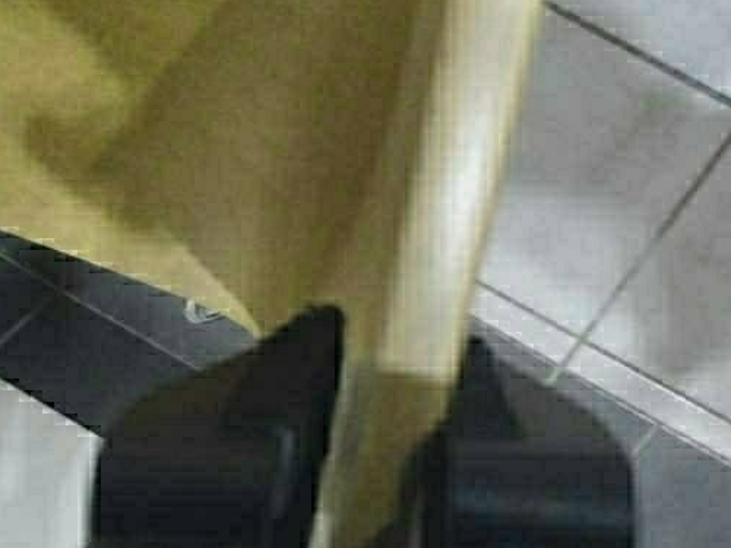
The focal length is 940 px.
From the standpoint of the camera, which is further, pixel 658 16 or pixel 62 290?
pixel 62 290

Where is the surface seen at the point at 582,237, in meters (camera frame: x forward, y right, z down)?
(0.966, 0.222, -0.038)

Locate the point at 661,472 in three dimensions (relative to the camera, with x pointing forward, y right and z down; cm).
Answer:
(106.4, 33.4, 22.5)

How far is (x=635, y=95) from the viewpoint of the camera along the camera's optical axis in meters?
0.89

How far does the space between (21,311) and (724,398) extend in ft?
2.70

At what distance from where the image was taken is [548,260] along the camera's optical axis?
3.243 feet

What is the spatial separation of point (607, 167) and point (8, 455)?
0.68 meters

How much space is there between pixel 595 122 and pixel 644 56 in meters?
0.08

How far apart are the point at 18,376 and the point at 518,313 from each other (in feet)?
1.88

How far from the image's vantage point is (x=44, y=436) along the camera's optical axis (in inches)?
40.42

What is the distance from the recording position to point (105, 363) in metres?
1.18

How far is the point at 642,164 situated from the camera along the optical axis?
0.91 metres

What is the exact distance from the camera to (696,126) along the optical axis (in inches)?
34.78

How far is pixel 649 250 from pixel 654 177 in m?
0.08

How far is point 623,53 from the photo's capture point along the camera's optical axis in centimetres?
87.5

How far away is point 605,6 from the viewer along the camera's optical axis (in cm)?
86.1

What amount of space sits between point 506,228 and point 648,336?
189 mm

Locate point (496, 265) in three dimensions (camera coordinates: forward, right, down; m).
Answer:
(1.011, 0.140, -0.009)

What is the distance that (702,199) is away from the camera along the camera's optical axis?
0.91 meters
